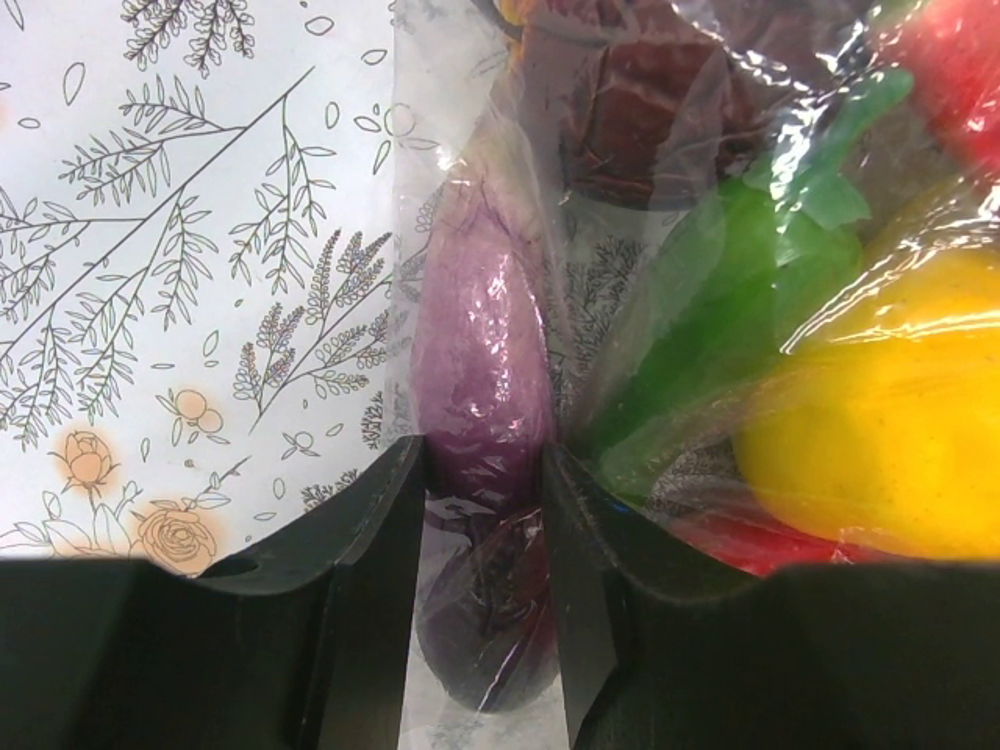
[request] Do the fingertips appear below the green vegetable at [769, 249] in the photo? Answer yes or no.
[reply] Yes.
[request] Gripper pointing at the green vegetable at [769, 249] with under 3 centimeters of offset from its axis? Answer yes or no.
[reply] No.
